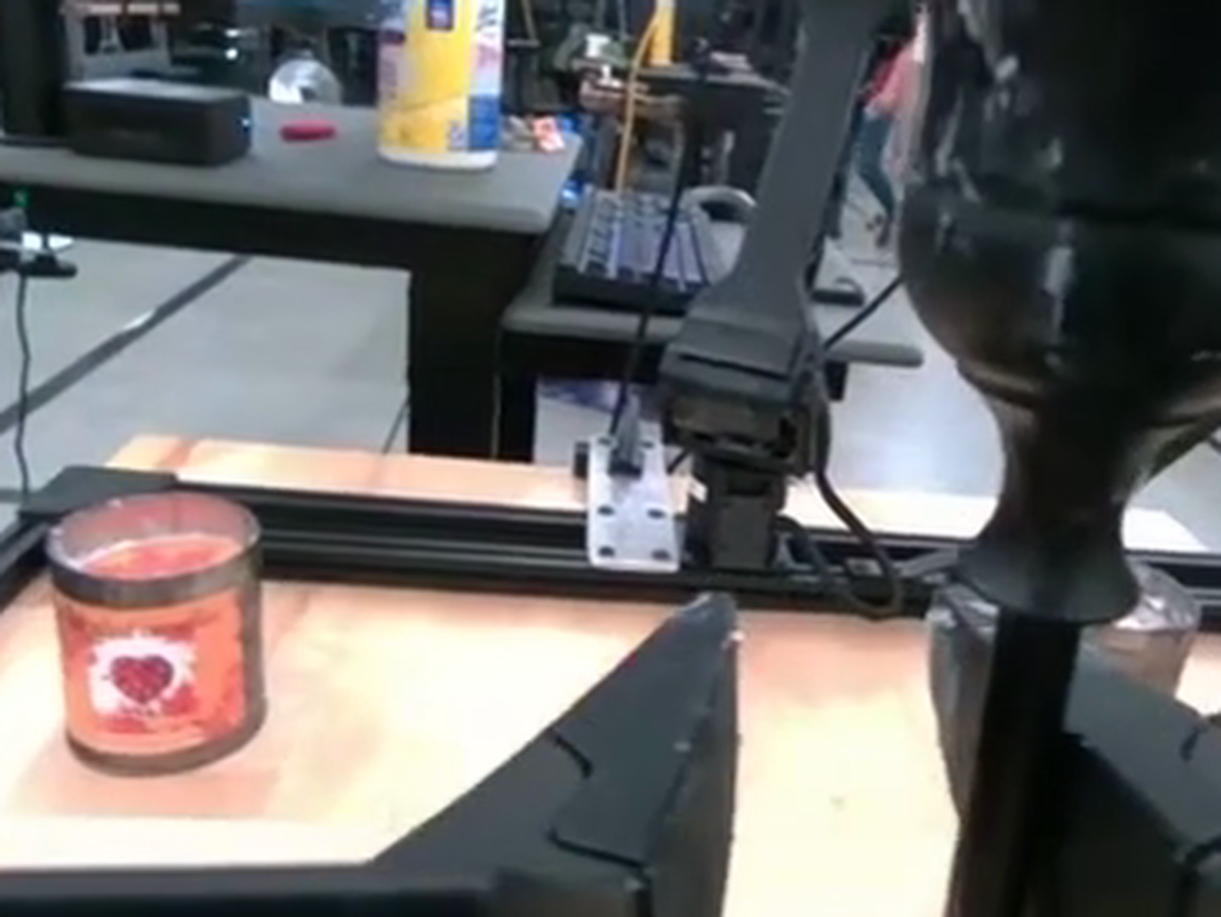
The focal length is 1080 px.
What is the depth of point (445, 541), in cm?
59.9
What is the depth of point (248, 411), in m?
2.709
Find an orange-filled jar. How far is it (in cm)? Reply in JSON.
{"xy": [158, 548], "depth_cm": 42.3}
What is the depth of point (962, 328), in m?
0.066
